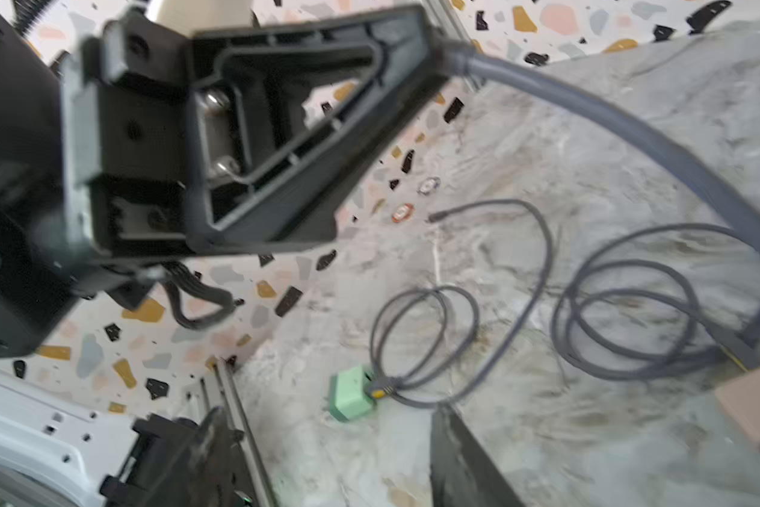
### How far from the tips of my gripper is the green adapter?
35.2 centimeters

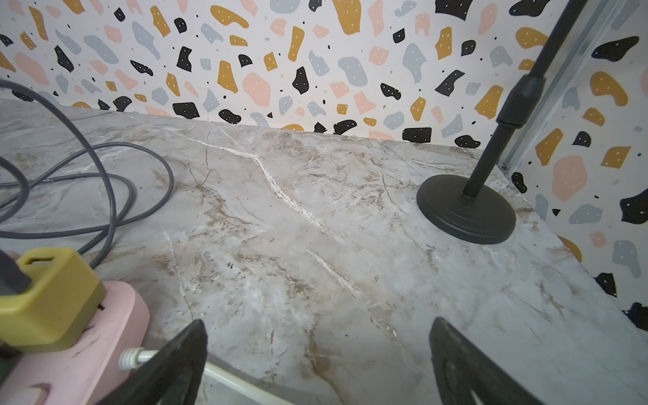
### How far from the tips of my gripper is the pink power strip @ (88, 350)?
15.3 centimeters

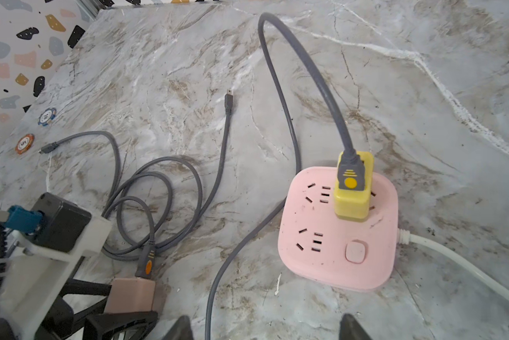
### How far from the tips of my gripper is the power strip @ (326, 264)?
12.9 centimeters

